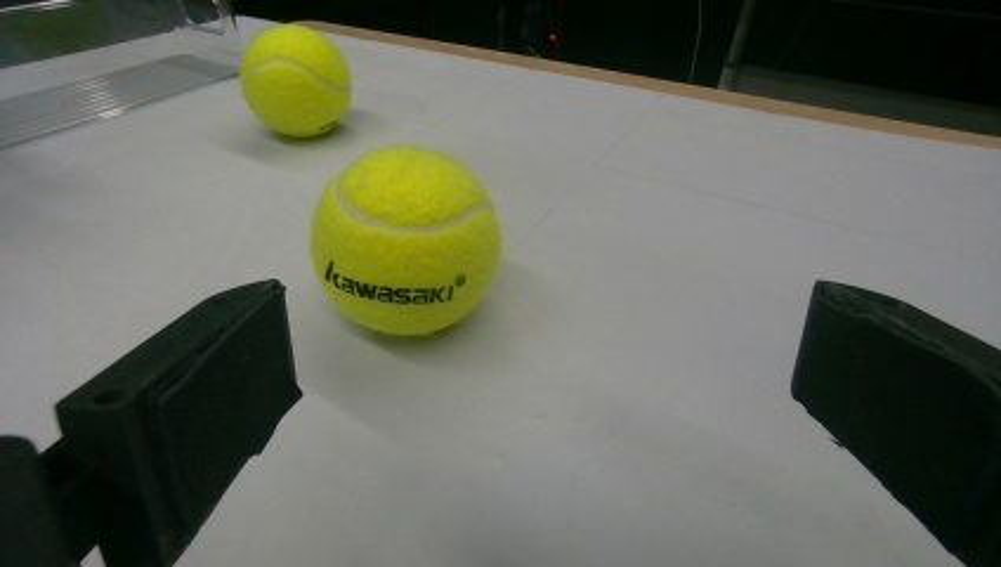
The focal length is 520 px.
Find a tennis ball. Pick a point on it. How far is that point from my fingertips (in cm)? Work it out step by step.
Where the fingertips would meet: pixel (540, 313), depth: about 11.2 cm
Tennis ball: pixel (404, 218), depth: about 15.7 cm
Forward = object depth - fingertip depth = 15.7 - 11.2 = 4.5 cm
Right of the fingertips: about -3.8 cm
Down from the fingertips: about -2.6 cm
Straight-line distance = sqrt(forward^2 + right^2 + down^2) = sqrt(4.5^2 + (-3.8)^2 + (-2.6)^2) = 6.4 cm
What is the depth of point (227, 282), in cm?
21.8
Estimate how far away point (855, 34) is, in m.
1.320
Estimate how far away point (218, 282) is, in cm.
21.8
